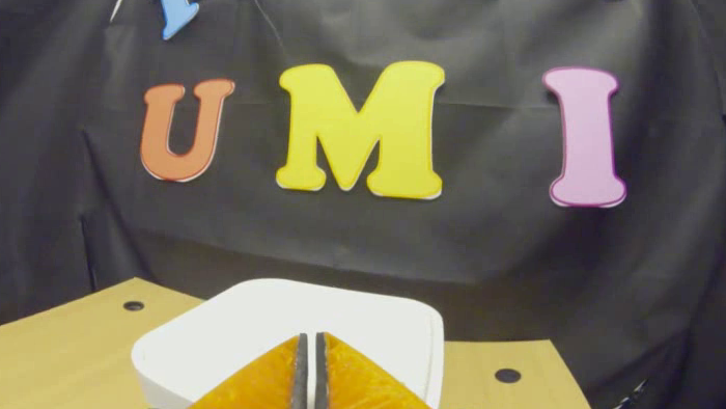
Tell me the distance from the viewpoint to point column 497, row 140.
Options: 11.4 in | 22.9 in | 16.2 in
22.9 in
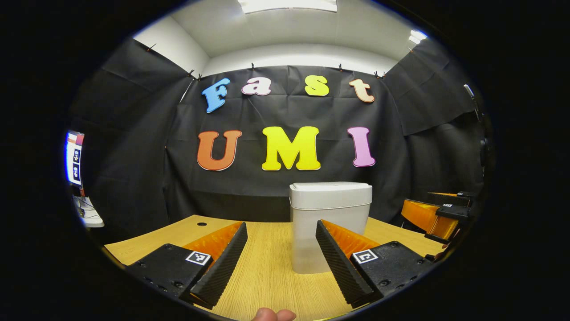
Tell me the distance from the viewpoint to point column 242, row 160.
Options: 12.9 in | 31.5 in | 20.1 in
31.5 in
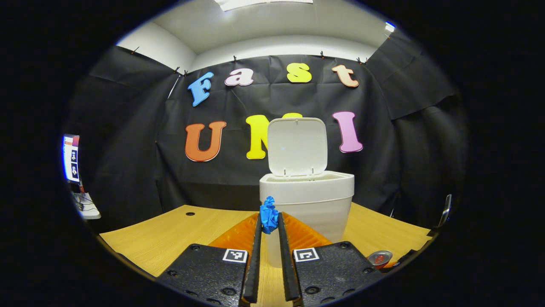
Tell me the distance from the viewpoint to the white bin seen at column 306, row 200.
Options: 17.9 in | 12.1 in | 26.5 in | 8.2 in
8.2 in
